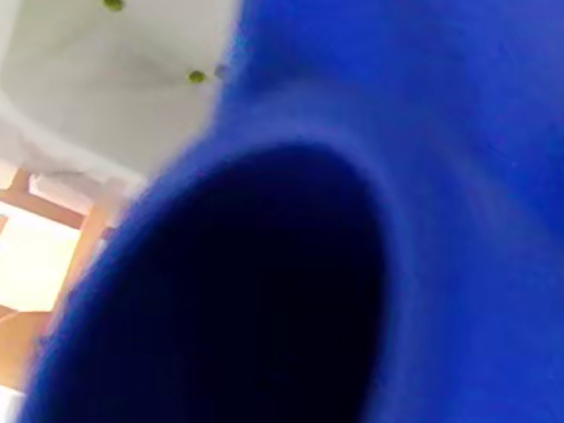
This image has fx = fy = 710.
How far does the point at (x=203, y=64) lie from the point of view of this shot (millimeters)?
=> Approximately 269 mm.
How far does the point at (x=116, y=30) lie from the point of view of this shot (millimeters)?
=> Approximately 272 mm.
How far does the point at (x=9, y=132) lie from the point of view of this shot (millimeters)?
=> Approximately 437 mm.
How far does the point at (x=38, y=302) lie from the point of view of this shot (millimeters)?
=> Approximately 481 mm.
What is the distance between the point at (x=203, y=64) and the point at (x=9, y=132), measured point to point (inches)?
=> Around 8.1 in, point to point.
